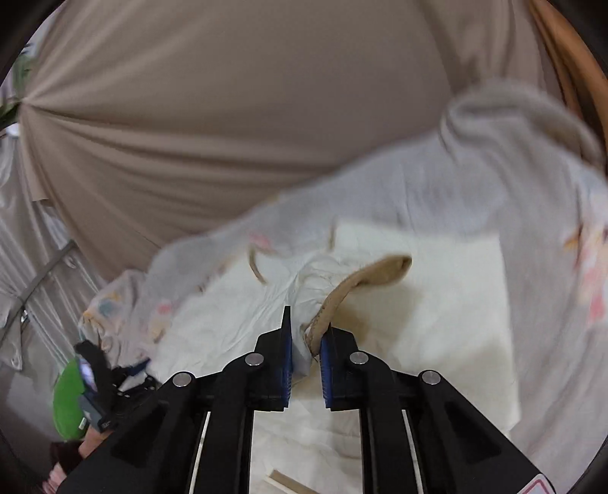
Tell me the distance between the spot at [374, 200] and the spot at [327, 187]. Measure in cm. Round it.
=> 14
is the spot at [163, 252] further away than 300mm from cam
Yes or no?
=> yes
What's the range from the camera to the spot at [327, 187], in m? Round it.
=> 0.50
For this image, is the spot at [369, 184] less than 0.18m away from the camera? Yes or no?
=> no
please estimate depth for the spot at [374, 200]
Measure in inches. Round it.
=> 15
